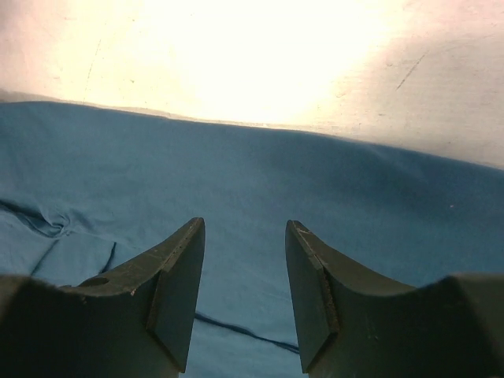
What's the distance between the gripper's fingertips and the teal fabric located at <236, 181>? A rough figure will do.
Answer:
69 millimetres from the fingertips.
